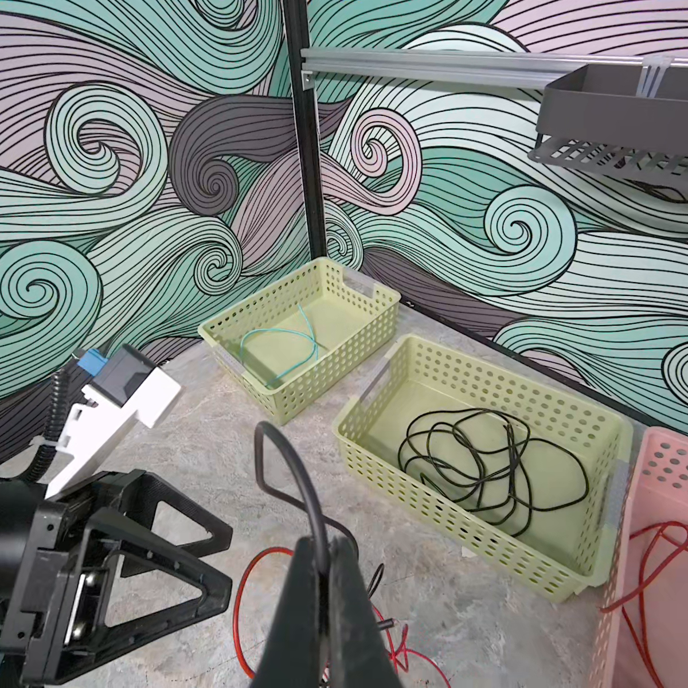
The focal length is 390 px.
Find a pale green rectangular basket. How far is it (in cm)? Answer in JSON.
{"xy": [424, 378], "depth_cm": 61.5}
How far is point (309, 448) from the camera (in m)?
0.555
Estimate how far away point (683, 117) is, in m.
0.298
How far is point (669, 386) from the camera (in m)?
0.526
